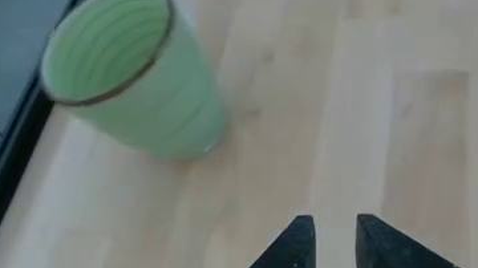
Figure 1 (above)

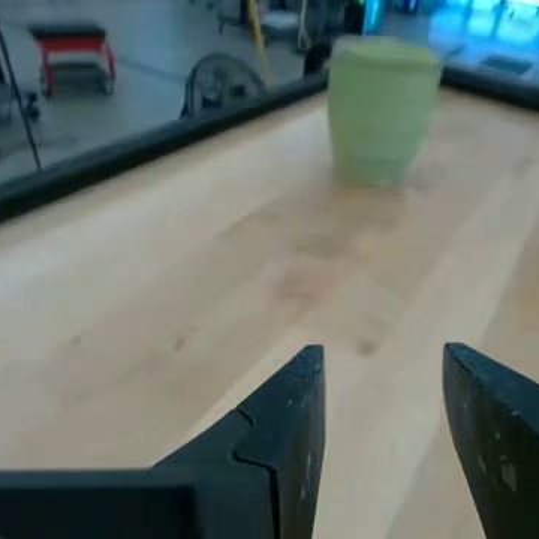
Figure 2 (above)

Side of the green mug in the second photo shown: right.
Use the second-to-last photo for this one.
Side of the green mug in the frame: left.
